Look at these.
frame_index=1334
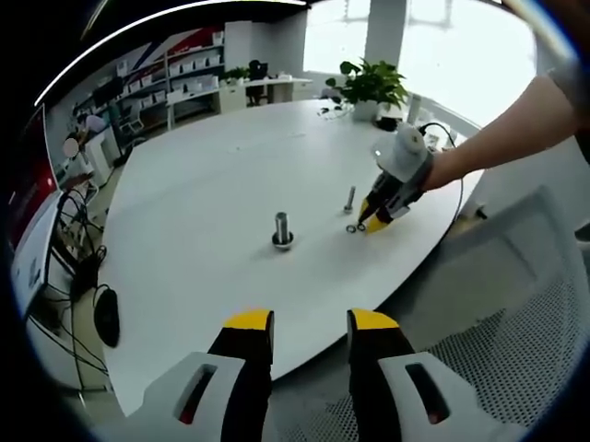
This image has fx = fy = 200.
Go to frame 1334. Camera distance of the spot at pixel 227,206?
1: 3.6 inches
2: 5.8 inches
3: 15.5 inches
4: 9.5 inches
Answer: 3
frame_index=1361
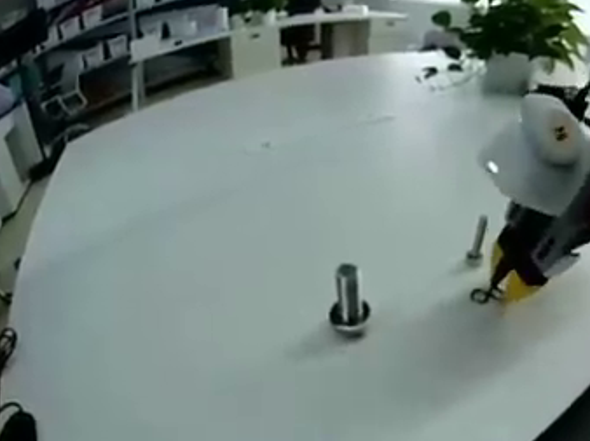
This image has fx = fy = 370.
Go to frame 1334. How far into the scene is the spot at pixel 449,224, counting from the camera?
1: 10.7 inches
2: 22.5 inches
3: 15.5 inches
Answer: 3
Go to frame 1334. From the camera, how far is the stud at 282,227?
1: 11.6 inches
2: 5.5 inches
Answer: 1
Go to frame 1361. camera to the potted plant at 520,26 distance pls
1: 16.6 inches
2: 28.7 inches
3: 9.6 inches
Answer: 2
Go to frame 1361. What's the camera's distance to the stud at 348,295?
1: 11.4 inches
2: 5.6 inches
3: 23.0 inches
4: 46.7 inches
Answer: 1
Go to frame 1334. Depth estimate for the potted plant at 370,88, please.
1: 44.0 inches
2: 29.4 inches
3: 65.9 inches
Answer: 2
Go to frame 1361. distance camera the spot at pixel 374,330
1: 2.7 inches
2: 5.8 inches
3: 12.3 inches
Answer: 3
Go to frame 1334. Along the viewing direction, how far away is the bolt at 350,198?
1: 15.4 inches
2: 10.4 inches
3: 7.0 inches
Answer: 1
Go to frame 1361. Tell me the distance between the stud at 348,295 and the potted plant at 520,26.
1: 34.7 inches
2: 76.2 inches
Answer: 1
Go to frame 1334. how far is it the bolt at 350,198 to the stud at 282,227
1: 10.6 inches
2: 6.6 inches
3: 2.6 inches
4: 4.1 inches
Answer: 2
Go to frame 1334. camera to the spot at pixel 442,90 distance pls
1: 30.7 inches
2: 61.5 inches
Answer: 2
